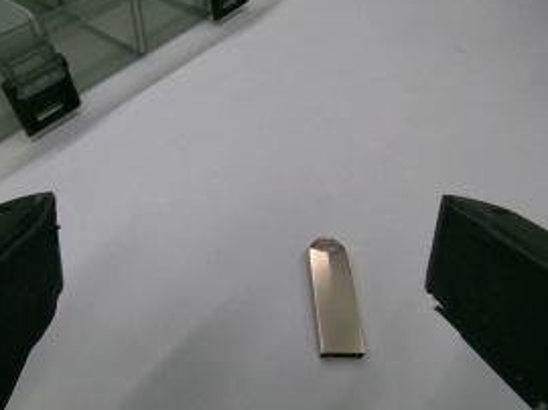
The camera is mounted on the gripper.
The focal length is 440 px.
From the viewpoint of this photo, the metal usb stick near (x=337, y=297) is 13.4 centimeters away.
